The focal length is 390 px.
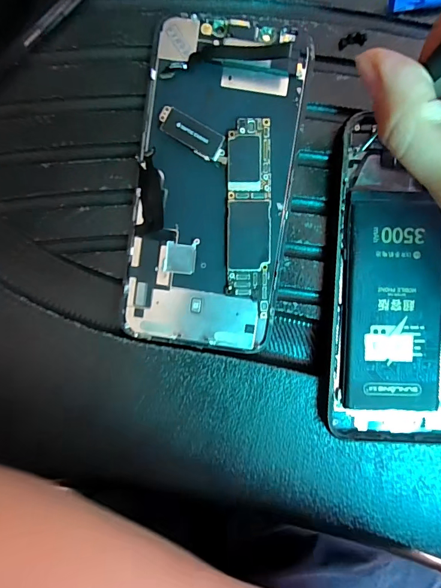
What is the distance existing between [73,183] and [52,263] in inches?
1.55

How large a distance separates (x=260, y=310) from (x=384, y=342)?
60 millimetres

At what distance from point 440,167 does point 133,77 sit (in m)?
0.14

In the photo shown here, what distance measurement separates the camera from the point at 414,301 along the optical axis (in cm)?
18.0

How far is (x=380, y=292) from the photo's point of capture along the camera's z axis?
0.590ft

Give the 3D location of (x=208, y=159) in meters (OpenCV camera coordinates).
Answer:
(-0.005, -0.062, 0.178)

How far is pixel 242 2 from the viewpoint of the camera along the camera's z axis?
178 mm

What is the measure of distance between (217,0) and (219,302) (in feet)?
0.46

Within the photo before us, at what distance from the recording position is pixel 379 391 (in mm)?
182

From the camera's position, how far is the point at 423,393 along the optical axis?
0.18 metres

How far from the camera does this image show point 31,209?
0.18 meters

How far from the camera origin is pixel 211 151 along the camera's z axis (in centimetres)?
17.7

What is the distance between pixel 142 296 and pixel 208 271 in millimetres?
34

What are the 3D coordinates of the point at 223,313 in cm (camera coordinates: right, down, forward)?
(0.1, 0.9, 18.6)

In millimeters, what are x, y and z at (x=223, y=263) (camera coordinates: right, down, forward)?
(2, -15, 184)

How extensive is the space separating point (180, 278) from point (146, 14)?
0.400ft

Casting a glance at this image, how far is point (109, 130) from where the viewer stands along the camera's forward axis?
183 mm

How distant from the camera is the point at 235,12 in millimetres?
179
